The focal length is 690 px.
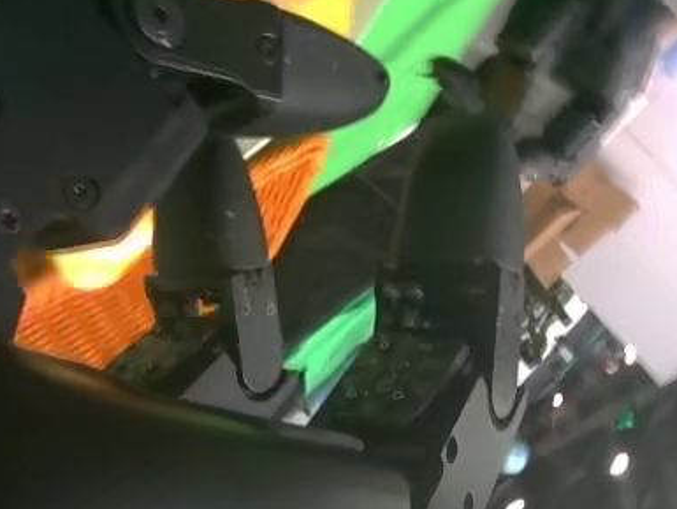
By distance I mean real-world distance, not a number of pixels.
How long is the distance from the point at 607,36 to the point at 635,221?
2.418 metres

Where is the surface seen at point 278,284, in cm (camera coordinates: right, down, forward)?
(-9.2, 5.0, 110.8)

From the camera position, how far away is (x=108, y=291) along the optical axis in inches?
21.03

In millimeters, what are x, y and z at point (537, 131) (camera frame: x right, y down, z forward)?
(108, -67, 370)

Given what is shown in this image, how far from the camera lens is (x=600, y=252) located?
2713 mm

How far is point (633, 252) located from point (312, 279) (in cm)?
192.3

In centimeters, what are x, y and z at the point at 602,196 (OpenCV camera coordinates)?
(95.8, -21.2, 242.3)

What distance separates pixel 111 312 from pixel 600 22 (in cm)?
39.1

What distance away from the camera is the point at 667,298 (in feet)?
8.570

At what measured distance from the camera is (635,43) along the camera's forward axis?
0.350 meters

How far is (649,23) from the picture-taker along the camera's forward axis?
13.76 inches

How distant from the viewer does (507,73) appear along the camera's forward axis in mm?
351

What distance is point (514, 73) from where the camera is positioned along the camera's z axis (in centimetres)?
34.8

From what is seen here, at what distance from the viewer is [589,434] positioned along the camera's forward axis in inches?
204.99

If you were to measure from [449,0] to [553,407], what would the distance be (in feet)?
16.944

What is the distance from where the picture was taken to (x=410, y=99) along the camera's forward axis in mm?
817
